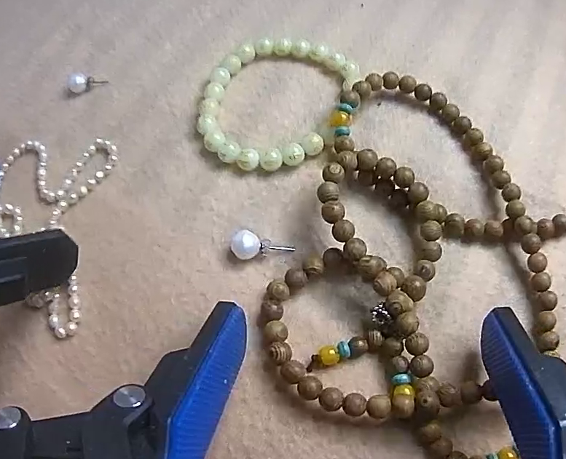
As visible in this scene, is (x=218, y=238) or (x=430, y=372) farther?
(x=218, y=238)

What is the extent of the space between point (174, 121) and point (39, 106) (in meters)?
0.07

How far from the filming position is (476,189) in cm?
14.1

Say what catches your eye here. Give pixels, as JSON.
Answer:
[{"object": "long brown wooden bead strand", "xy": [430, 211]}, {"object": "pale green bracelet", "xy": [269, 153]}]

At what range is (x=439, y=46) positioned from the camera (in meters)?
0.17

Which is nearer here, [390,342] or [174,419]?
[174,419]

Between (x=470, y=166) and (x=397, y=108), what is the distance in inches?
1.37

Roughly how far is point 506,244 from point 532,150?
0.04 meters

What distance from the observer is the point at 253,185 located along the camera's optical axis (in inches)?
5.89

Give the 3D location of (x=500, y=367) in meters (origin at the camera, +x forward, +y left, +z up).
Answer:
(0.097, -0.051, -0.035)

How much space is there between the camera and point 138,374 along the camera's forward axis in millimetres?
129

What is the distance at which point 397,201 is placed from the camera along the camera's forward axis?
0.463ft

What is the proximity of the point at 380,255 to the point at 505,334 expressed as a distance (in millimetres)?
49

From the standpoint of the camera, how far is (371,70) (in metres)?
0.16

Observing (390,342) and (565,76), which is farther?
(565,76)

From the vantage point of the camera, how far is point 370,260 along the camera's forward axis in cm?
12.3

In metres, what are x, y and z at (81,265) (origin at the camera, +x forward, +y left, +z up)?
(0.144, 0.070, -0.013)

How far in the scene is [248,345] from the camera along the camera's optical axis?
0.425 feet
